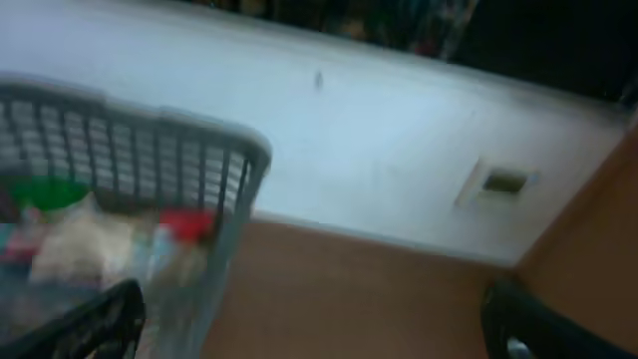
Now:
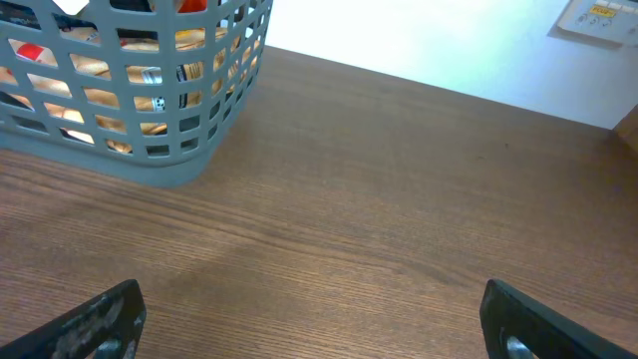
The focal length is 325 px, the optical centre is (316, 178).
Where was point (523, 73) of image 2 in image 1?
[438, 232]
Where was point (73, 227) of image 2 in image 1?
out of view
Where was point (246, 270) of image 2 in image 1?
out of view
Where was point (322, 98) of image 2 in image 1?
[278, 272]
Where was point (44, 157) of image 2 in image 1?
out of view
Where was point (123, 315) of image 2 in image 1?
on the gripper
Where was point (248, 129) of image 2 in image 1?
[219, 319]
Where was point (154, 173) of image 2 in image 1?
out of view
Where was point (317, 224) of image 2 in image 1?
out of view
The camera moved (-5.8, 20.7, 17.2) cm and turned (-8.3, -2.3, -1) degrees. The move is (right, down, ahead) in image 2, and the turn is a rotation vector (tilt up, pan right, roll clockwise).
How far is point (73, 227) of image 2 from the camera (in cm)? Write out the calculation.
In image 1: out of view, so can't triangulate
Depth ≈ 24.7 cm
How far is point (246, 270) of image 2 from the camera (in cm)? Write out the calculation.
In image 1: out of view, so can't triangulate
Depth ≈ 25.1 cm
